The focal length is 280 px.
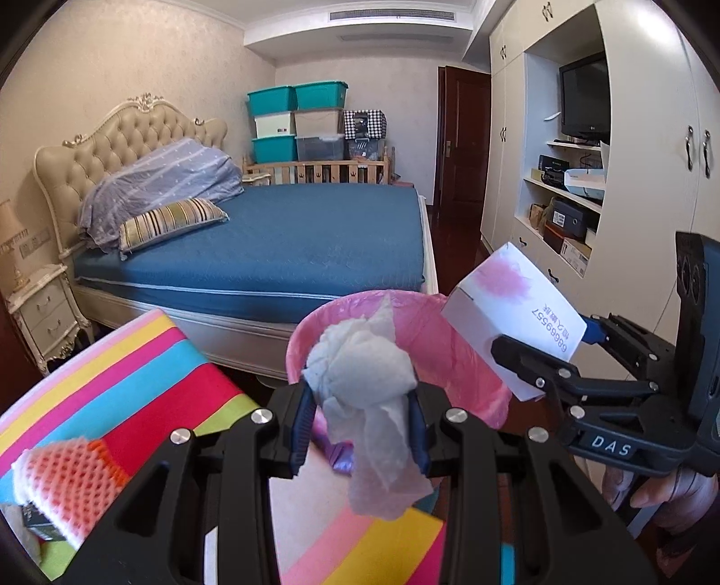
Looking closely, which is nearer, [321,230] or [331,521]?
[331,521]

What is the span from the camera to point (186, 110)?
1.764 meters

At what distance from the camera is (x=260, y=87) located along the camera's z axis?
2795mm

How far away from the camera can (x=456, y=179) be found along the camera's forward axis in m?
3.283

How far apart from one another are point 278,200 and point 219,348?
3.326 feet

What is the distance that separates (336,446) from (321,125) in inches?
126.20

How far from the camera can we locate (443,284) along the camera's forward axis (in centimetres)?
200.1

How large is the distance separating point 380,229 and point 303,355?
86.9 centimetres

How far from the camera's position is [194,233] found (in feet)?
3.482

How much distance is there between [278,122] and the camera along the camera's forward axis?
2675mm

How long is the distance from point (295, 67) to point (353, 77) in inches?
35.87

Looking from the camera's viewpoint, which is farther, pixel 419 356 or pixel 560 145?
pixel 560 145

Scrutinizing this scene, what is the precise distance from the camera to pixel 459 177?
3.250 meters

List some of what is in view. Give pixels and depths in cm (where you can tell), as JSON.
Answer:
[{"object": "crumpled white tissue", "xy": [360, 368], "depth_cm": 8.7}, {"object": "box", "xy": [508, 296], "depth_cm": 15.4}, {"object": "pink-lined trash bin", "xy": [450, 341], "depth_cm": 35.8}, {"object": "blue bed", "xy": [293, 238], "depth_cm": 96.5}, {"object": "striped cloth", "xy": [149, 360], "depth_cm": 26.7}, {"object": "pink foam net", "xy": [62, 477]}]

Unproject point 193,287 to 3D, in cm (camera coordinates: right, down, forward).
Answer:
(-56.1, -3.4, 82.1)

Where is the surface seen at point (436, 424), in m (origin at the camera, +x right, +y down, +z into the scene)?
(0.023, 0.038, 0.075)

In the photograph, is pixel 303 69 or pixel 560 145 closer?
pixel 560 145

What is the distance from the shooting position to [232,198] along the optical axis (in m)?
1.689
